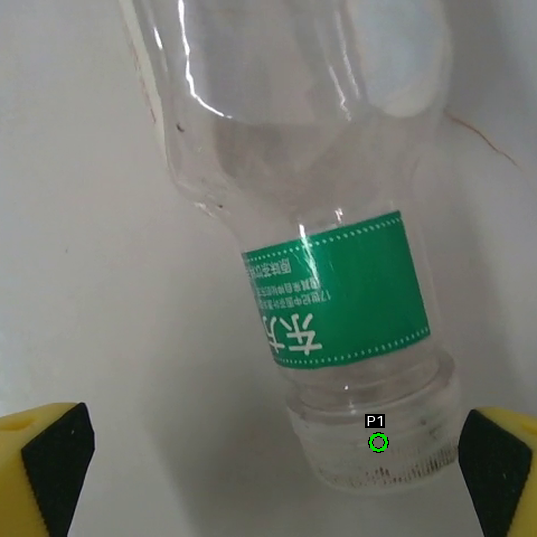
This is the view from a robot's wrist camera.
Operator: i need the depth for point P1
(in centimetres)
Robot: Judging by eye, point P1 is 8.9 cm from the camera.
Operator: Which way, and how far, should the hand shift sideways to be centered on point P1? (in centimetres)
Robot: Seen from the wrist camera, point P1 is offset from the fingertips by 2.1 cm to the right.
